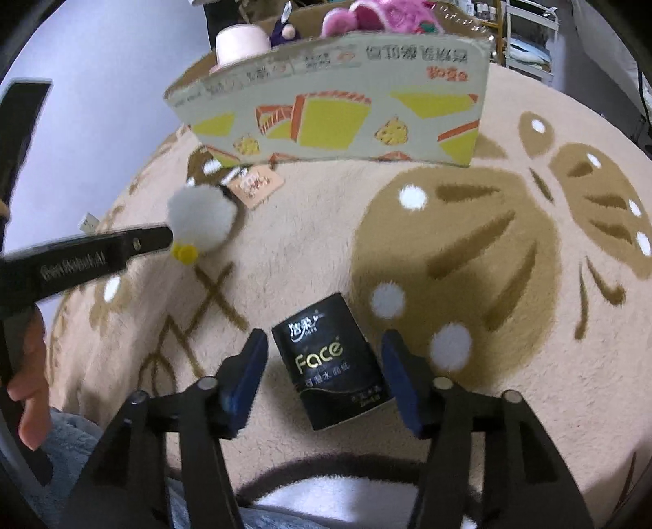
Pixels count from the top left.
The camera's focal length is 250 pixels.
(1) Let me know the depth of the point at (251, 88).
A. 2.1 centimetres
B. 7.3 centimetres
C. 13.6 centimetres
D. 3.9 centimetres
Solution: C.
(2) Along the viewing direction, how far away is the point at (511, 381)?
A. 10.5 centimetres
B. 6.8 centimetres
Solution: A.
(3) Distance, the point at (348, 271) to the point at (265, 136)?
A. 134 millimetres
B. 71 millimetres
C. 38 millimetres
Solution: A.
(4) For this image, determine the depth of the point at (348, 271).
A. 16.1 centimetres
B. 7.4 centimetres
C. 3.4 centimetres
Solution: A.
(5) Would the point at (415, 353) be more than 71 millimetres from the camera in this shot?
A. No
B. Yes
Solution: B.
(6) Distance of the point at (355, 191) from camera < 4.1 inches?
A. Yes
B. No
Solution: B.
